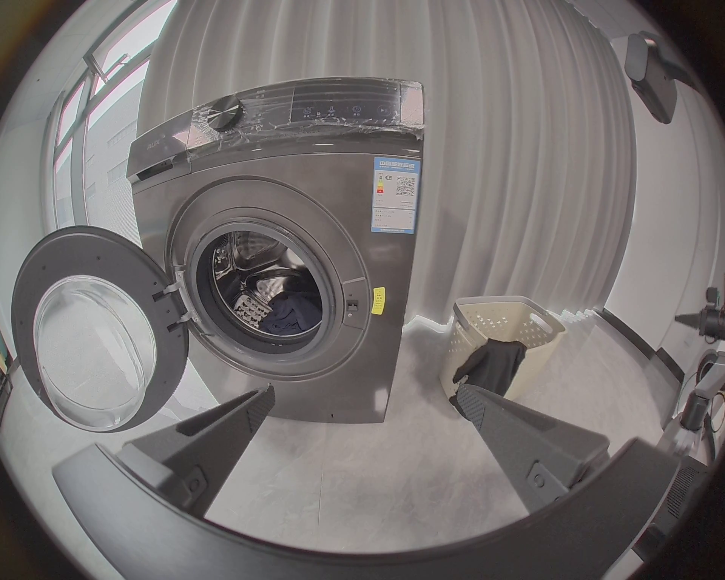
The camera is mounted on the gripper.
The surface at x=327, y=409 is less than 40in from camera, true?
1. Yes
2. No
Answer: 1
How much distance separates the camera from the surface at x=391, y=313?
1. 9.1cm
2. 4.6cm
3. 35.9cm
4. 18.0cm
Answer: 3
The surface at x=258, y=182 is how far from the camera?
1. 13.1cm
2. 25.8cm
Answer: 2
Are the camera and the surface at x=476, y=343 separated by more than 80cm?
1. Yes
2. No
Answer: 2
